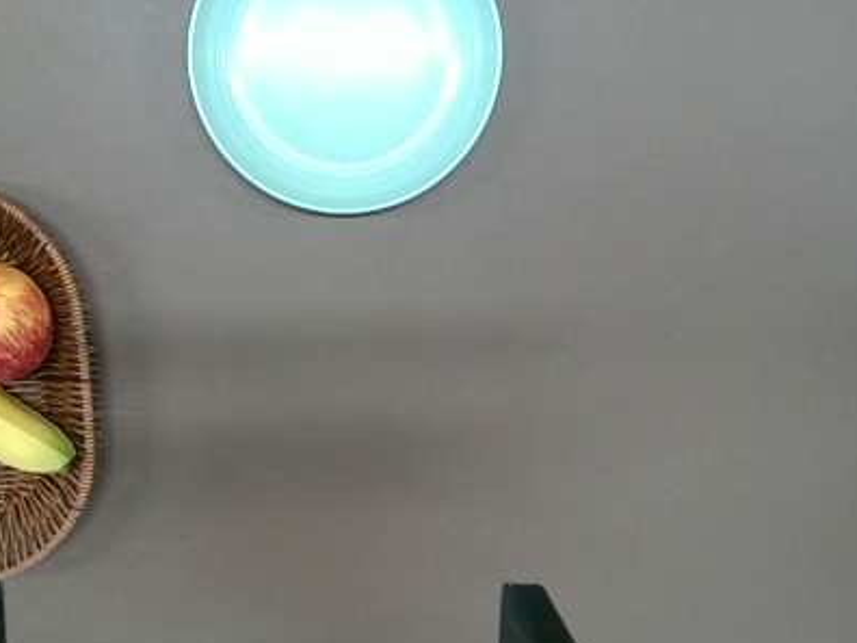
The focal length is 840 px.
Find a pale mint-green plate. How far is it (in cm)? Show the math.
Position in the image: (347, 35)
Edge pixels: (189, 51), (500, 51)
Size in the image = 500 - 189 = 311 px
Physical size ≈ 19.7 cm
Distance from the camera = focal length * physical size / size in the image = 840 * 19.7 / 311 = 53.2 cm
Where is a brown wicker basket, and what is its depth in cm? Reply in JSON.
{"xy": [9, 518], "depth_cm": 58.1}
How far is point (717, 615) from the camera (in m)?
0.61
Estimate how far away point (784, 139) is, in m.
0.56
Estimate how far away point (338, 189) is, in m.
0.55
